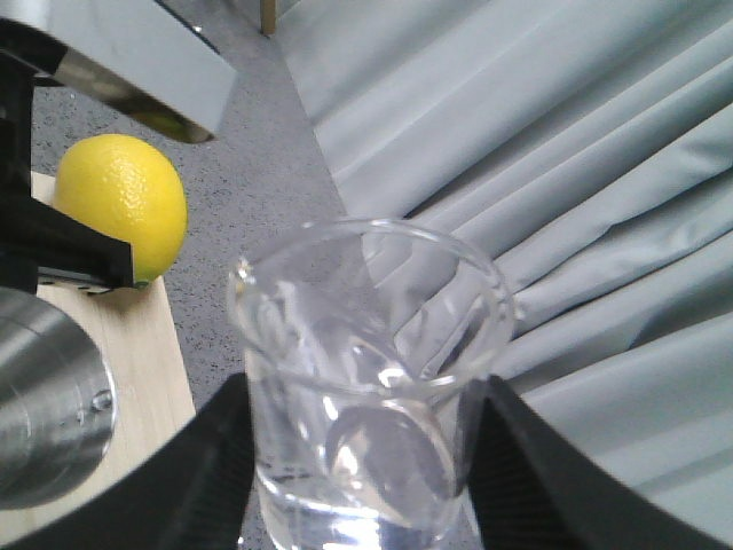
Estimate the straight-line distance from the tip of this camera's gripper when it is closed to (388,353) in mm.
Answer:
19

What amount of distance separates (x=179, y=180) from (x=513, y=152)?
421 millimetres

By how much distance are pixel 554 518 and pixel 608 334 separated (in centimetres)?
48.9

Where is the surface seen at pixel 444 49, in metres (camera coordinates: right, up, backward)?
(0.094, 0.267, -0.707)

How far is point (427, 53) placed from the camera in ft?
2.362

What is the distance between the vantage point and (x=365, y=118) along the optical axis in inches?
28.82

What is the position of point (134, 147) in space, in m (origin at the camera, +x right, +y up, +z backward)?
(-0.125, 0.061, -0.299)

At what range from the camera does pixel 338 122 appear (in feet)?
2.473

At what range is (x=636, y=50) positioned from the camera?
1.891ft

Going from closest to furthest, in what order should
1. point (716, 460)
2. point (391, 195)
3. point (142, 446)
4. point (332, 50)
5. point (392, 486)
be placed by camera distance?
1. point (392, 486)
2. point (142, 446)
3. point (716, 460)
4. point (391, 195)
5. point (332, 50)

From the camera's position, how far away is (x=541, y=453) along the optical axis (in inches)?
3.26

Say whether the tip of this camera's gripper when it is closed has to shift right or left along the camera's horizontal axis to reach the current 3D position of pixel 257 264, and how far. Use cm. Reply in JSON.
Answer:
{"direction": "left", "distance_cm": 2.1}

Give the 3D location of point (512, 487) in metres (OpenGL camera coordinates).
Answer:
(0.022, -0.035, -0.089)

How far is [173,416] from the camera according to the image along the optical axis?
0.309m

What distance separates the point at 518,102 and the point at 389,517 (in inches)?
22.97

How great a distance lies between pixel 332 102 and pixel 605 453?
21.01 inches

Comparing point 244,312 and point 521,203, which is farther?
point 521,203

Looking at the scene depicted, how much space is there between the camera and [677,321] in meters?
0.506

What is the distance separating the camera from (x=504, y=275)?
0.568 m

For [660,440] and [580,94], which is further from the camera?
[580,94]

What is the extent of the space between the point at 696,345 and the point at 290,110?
1.725 ft

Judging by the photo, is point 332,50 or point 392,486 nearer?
point 392,486

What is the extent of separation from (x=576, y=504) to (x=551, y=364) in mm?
502

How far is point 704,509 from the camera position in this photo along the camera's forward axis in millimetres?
490

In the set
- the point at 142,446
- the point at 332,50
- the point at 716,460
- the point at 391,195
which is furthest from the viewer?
the point at 332,50

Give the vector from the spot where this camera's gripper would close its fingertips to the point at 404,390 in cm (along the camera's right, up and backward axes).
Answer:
(0.4, 1.3, 3.6)

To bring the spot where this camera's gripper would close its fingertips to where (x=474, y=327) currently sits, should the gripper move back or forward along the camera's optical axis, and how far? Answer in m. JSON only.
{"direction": "forward", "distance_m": 0.034}
